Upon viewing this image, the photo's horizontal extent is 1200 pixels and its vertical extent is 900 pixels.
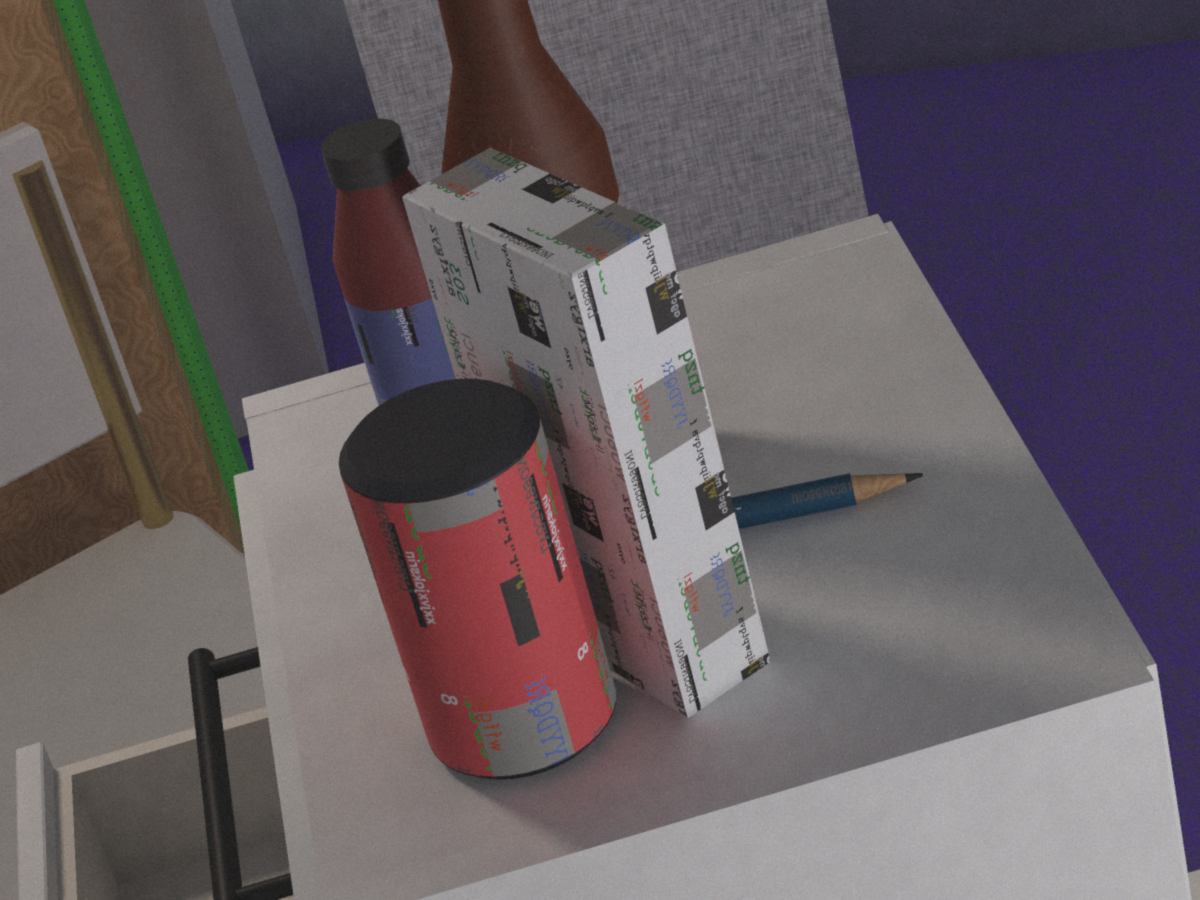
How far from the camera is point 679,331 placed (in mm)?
917

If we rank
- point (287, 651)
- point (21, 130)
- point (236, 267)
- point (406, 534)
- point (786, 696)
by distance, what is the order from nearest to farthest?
point (406, 534) → point (786, 696) → point (287, 651) → point (21, 130) → point (236, 267)

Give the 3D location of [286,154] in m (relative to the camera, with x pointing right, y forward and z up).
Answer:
(-0.452, 4.211, 0.426)

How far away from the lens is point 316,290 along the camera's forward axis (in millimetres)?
3851

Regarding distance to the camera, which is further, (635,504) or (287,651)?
(287,651)

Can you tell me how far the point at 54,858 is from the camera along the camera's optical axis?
1.208m

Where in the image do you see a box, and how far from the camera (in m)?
(604, 406), 0.910 m

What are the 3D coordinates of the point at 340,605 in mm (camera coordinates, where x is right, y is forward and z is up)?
(-96, 1078, -57)

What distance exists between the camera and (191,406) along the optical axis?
2.763 metres

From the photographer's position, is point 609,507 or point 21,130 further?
point 21,130

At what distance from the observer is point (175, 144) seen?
3363 millimetres

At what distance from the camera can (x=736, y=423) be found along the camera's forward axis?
3.677 feet

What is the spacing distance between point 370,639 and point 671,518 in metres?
0.163

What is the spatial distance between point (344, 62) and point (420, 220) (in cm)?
325.2

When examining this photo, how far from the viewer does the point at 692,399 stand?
93.0 centimetres

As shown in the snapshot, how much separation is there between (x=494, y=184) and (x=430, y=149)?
1.670m

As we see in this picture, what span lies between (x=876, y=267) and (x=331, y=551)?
25.7 cm

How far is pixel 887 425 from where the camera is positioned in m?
1.097
